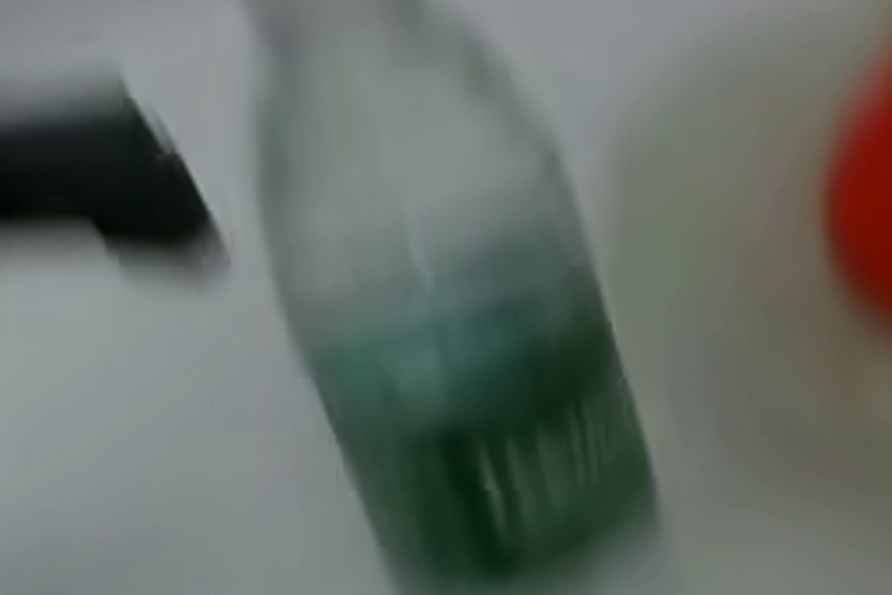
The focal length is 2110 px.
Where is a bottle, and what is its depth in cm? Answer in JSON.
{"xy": [463, 372], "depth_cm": 38.7}
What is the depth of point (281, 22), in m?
0.37
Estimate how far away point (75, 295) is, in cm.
63.7
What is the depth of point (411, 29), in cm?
36.8
